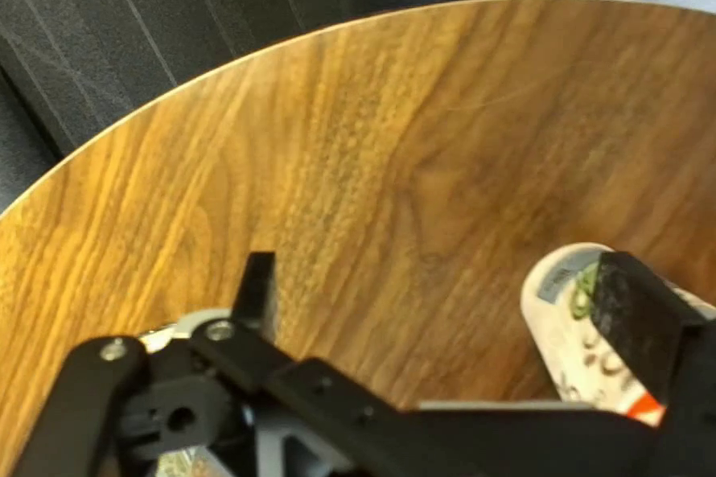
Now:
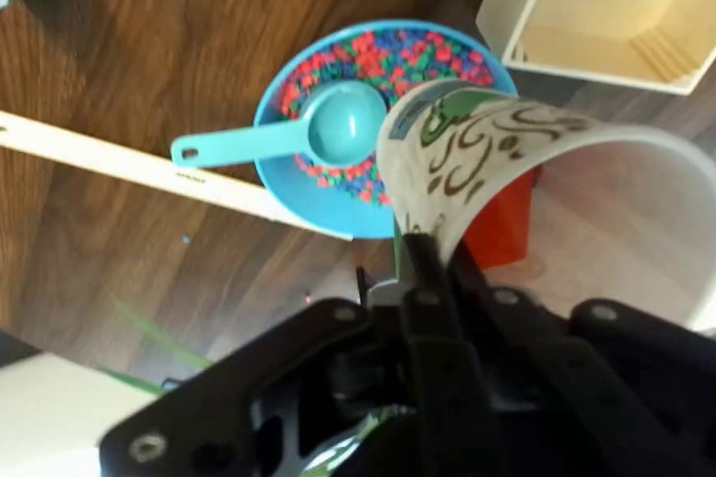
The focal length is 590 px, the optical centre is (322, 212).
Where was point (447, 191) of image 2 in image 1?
moved
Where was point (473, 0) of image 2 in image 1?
hidden
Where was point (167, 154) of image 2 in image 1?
out of view
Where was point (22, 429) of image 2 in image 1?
out of view
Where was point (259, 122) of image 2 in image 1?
out of view
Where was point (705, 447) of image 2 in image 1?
on the gripper
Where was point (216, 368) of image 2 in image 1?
on the gripper
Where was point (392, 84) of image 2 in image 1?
out of view
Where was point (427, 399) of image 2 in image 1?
on the gripper
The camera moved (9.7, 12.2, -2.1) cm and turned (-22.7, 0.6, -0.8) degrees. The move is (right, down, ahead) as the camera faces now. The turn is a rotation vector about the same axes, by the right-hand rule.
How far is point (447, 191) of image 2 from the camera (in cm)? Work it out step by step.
Same point in image 1: it moved, so can't triangulate
Estimated depth: about 16.5 cm
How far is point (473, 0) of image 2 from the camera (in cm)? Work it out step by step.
Same point in image 1: hidden, so can't triangulate
Estimated depth: about 39.3 cm
